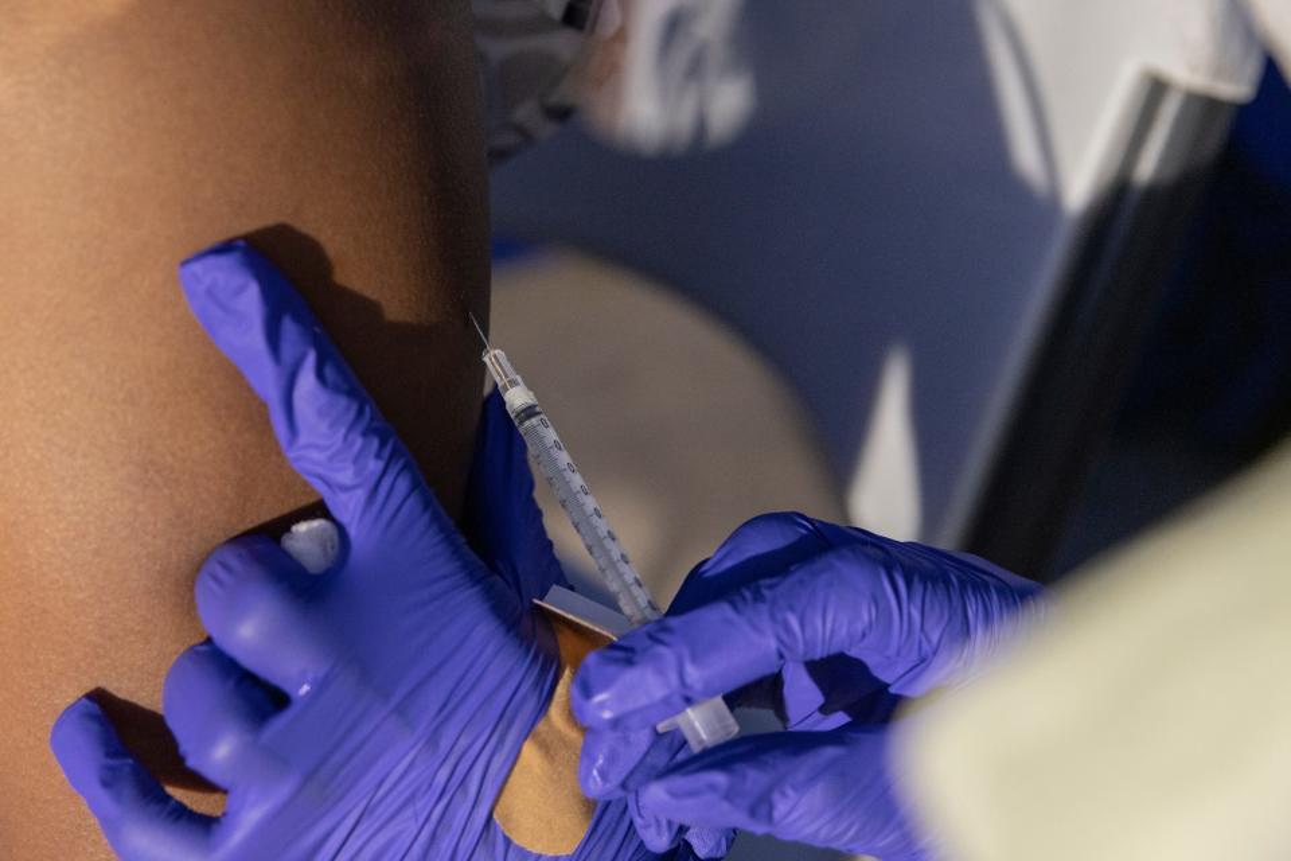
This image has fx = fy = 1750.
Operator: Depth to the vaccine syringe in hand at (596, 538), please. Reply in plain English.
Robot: The estimated depth of the vaccine syringe in hand at (596, 538) from the camera is 416 millimeters.
